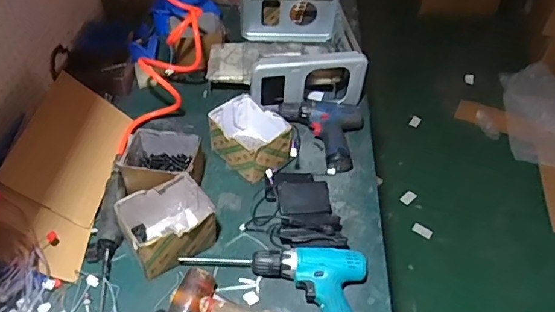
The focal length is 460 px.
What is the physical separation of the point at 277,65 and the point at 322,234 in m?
0.385

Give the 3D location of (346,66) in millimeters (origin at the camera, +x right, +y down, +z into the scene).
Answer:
(151, -198, 1030)

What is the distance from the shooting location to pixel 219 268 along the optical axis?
0.800 metres

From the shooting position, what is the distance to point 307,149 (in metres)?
1.014

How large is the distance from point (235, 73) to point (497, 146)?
5.070 ft

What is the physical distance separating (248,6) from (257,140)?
1.470ft

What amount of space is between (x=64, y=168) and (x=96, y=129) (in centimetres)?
12.4

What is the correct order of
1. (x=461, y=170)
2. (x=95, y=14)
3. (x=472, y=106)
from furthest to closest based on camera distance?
1. (x=472, y=106)
2. (x=461, y=170)
3. (x=95, y=14)

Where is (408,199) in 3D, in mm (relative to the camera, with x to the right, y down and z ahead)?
(519, 174, 1900)

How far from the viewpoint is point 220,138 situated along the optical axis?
92.1 centimetres

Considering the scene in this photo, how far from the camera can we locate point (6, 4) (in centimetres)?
86.4

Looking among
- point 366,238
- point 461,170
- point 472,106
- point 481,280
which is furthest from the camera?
point 472,106

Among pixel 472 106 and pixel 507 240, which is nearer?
pixel 507 240

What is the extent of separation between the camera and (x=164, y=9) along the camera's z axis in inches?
49.03

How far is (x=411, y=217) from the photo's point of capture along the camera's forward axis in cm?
183.4

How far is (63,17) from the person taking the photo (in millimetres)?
1093

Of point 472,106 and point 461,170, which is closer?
point 461,170

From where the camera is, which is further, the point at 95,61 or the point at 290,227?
the point at 95,61

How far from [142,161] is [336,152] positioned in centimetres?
39.4

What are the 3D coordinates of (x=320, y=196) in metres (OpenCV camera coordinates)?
(0.080, 0.076, 0.895)

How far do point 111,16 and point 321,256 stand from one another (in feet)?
2.845

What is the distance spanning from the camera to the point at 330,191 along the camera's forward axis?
931 mm

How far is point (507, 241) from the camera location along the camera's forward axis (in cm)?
179.6
